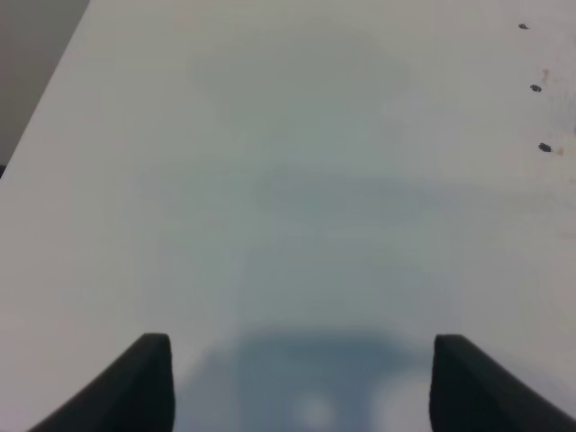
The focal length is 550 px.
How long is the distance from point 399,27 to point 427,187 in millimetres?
186

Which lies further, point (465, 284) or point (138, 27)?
point (138, 27)

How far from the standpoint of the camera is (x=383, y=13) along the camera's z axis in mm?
508

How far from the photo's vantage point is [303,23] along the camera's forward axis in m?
0.50

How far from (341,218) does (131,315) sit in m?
0.15

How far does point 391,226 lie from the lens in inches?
14.32

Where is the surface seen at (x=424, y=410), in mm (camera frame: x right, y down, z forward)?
(73, 105, 293)

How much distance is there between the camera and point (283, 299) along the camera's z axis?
0.33 meters

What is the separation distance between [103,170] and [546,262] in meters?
0.30

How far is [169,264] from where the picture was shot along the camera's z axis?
1.116 feet

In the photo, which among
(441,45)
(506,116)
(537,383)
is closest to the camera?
(537,383)

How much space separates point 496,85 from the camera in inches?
17.74

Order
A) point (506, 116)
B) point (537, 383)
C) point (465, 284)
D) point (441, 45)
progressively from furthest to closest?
point (441, 45), point (506, 116), point (465, 284), point (537, 383)

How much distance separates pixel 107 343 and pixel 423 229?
8.19 inches

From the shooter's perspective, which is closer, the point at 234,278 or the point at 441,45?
the point at 234,278

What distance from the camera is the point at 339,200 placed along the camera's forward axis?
0.38 metres

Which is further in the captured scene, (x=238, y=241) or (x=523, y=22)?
(x=523, y=22)

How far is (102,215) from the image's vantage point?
360mm

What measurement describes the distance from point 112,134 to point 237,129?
0.298 feet

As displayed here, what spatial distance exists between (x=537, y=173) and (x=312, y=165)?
161mm

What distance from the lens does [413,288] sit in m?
0.34

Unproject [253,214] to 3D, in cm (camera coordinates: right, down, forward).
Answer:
(-2.3, 0.1, 36.5)

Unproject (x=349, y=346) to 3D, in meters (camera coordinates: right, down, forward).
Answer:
(0.035, 0.076, 0.313)
